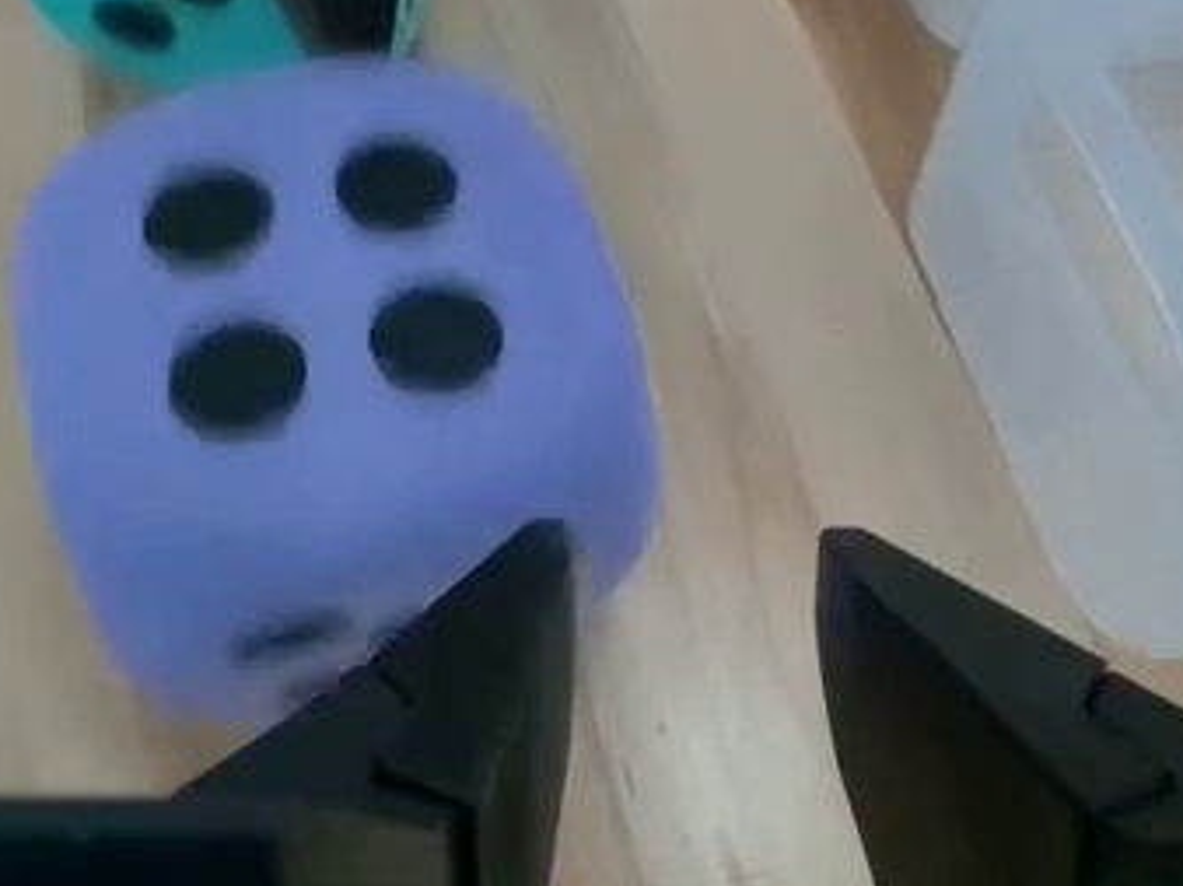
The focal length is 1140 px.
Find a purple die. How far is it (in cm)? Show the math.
Location: (330, 337)
Edge pixels: (46, 476), (611, 259)
Size in pixels = √((611 - 46)² + (476 - 259)²) = 605 px
Actual size ≈ 7.7 cm
Distance from the camera = focal length · actual size / size in pixels = 1140 · 7.7 / 605 = 14.5 cm
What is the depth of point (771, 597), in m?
0.220
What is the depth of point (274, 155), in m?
0.160
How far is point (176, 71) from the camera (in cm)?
24.5
